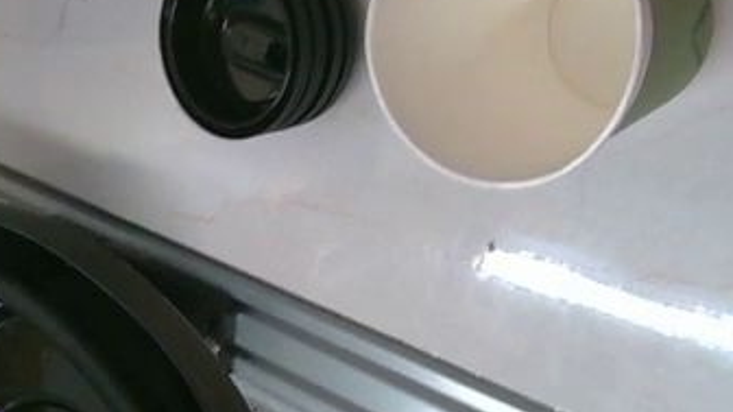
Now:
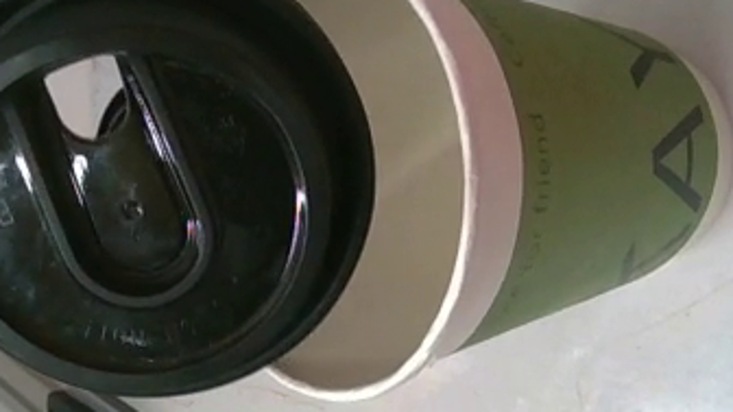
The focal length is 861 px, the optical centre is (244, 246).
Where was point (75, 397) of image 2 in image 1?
[71, 220]
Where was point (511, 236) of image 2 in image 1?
[643, 84]
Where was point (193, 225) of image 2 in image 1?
moved
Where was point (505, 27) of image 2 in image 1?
out of view
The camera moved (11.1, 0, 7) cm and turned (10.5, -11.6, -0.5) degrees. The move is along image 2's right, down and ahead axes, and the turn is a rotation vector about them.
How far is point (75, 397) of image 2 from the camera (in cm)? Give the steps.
Same point in image 1: (71, 220)
Lens distortion: small
With the camera's turn undone = (71, 220) rotated by (-10.5, 11.6, 0.5) degrees = (247, 378)
Shift in x = 247 - 75 = 172 px
Pixels from centre = 247 - 244 = 3 px
Depth = (focal length * move right - pixels from centre * move ahead) / shift = (861 * 11.1 - 3 * 7) / 172 = (9557.1 - 21) / 172 = 9536.1 / 172 = 55.4 cm
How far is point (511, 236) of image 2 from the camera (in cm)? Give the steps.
Same point in image 1: (643, 84)
Lens distortion: small
With the camera's turn undone = (643, 84) rotated by (-10.5, 11.6, 0.5) degrees = (871, 239)
Shift in x = 871 - 511 = 360 px
Pixels from centre = 871 - 244 = 627 px
Depth = (focal length * move right - pixels from centre * move ahead) / shift = (861 * 11.1 - 627 * 7) / 360 = (9557.1 - 4389) / 360 = 5168.1 / 360 = 14.4 cm
